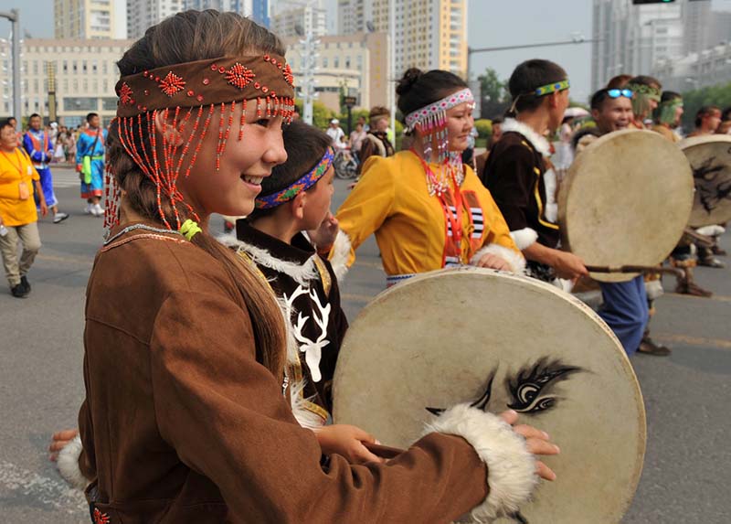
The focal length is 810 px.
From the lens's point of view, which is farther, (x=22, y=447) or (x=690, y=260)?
(x=690, y=260)

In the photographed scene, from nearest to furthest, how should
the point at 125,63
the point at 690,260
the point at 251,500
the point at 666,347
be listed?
1. the point at 251,500
2. the point at 125,63
3. the point at 666,347
4. the point at 690,260

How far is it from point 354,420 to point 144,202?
100 centimetres

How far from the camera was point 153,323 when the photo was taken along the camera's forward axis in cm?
107

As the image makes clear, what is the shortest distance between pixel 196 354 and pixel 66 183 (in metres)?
23.6

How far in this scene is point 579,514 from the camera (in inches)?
76.2

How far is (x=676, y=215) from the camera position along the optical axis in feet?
14.6

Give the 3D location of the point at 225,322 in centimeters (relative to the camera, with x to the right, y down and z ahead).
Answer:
(-19, 8, 109)

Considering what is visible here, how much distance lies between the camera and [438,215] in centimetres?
347

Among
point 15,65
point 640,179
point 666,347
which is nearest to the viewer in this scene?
point 640,179

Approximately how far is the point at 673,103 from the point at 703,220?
3.29 meters

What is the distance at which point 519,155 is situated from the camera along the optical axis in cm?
398

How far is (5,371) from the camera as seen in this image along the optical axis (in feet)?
17.3

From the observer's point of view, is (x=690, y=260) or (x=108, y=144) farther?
(x=690, y=260)

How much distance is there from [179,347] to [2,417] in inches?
154

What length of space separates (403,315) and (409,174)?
5.24ft

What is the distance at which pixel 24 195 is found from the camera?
8.13 metres

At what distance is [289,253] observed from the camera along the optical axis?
2.43 metres

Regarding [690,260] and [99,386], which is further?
[690,260]

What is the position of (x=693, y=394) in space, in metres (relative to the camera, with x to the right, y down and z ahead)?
(2.06, 0.83, 5.06)

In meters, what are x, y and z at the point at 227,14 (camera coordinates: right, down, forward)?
(-0.23, -0.42, 1.36)

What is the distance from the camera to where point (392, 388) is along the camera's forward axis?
2047mm

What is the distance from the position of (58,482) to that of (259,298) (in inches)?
114
